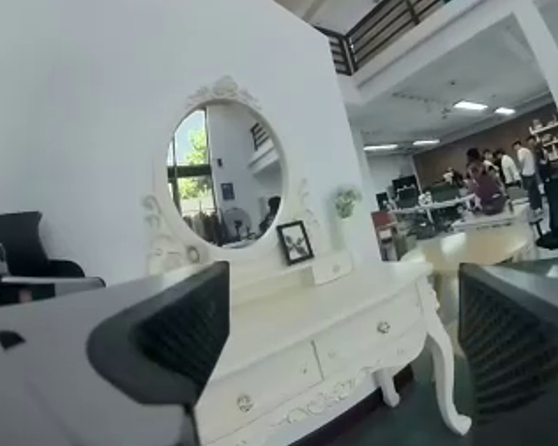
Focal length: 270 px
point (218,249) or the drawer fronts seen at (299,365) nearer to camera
the drawer fronts seen at (299,365)

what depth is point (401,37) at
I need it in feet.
8.2 feet

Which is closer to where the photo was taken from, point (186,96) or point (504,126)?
point (186,96)

